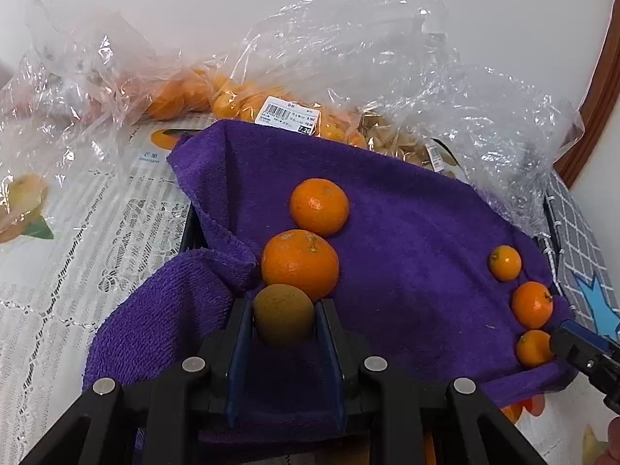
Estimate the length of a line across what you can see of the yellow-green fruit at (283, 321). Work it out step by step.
True size: about 2.5 cm
Endpoints: (283, 284), (283, 347)
Size in pixels = 347 - 284 = 63 px
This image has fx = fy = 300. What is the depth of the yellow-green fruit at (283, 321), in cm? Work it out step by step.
Distance from the camera = focal length * true size / size in pixels = 300 * 2.5 / 63 = 11.9 cm
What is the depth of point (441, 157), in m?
0.289
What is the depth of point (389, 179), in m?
0.255
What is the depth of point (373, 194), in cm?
25.5
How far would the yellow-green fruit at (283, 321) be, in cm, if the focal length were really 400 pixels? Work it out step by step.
Distance from the camera = focal length * true size / size in pixels = 400 * 2.5 / 63 = 15.9 cm
